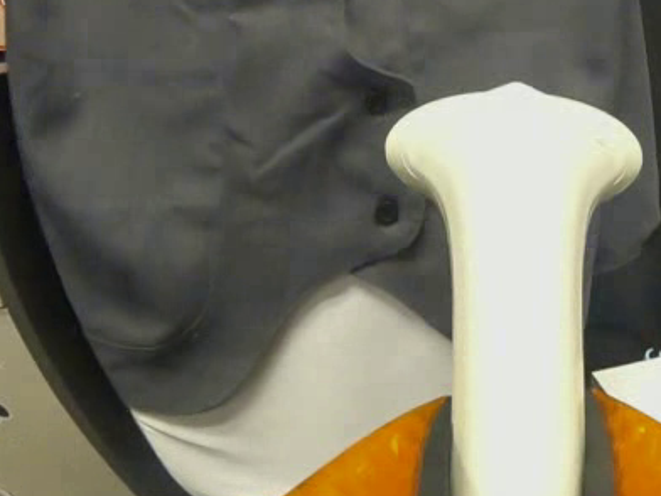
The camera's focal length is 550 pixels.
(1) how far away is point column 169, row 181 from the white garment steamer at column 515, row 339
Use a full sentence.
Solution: From the white garment steamer at column 515, row 339 to point column 169, row 181 it is 0.268 m.
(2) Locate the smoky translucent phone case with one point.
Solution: I can't tell, because I don't see any smoky translucent phone case.
